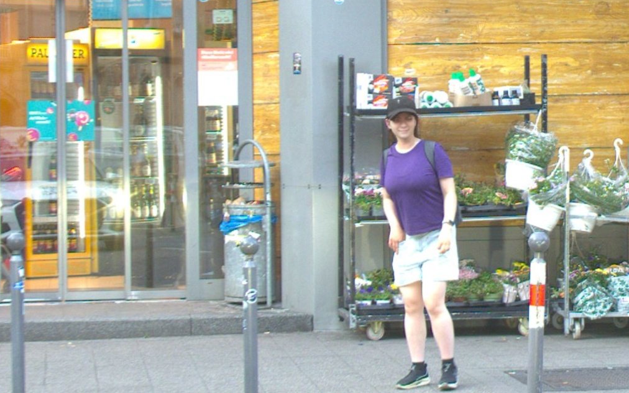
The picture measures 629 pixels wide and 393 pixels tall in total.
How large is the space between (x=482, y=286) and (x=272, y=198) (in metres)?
2.00

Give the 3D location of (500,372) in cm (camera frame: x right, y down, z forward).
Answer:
(108, 102, 1246)

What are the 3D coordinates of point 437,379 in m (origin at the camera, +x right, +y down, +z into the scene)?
(0.68, 1.01, 11.83)

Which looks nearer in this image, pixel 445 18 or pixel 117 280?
pixel 445 18

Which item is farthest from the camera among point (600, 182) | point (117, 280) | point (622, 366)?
point (117, 280)

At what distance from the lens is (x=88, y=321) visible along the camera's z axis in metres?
14.5

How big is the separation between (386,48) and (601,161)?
1711 mm

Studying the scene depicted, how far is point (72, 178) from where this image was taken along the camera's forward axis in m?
15.6

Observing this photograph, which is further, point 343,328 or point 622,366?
point 343,328

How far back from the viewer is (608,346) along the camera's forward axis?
13.7m

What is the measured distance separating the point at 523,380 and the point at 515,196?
2418 mm

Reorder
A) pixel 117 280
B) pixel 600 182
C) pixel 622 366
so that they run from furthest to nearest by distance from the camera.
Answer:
pixel 117 280, pixel 600 182, pixel 622 366

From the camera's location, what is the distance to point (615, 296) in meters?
14.0

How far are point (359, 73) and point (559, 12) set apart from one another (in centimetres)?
149

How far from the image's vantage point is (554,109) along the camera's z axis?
1426 centimetres

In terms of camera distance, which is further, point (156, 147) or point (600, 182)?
point (156, 147)

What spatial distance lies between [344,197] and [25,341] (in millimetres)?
2366

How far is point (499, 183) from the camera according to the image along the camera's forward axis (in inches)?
583

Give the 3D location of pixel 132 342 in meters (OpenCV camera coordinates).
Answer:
(-1.22, 0.96, 14.34)

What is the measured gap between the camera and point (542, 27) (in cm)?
1488

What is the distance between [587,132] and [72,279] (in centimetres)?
394

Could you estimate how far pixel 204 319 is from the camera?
14.6 meters

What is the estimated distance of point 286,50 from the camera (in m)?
15.6
